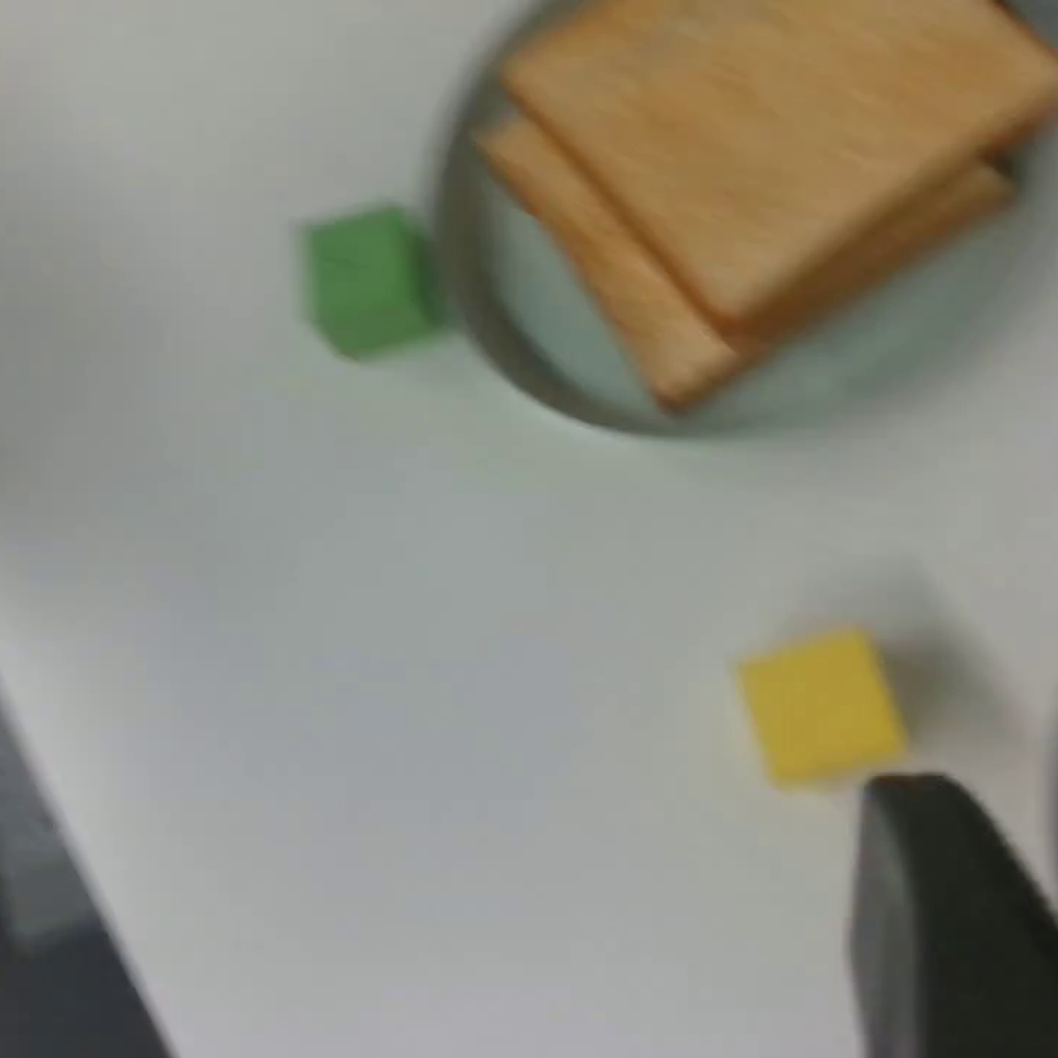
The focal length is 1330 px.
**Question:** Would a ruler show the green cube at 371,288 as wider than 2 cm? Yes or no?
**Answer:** yes

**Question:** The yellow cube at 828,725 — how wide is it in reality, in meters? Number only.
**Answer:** 0.035

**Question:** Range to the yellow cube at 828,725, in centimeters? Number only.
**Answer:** 33.7

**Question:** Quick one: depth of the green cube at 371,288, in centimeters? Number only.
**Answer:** 40.8

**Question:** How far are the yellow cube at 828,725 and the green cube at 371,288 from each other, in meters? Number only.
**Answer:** 0.188

